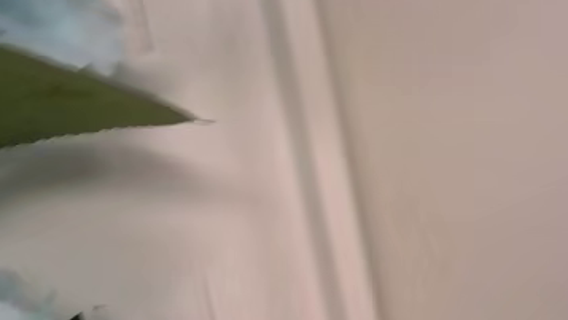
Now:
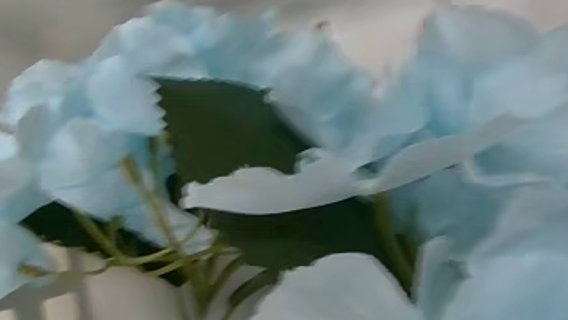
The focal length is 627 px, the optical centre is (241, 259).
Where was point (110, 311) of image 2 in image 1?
out of view
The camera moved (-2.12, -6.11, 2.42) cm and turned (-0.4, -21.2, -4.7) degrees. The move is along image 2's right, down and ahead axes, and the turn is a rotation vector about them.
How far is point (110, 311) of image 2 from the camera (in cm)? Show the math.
Same point in image 1: out of view, so can't triangulate
Depth by eye: about 30.4 cm
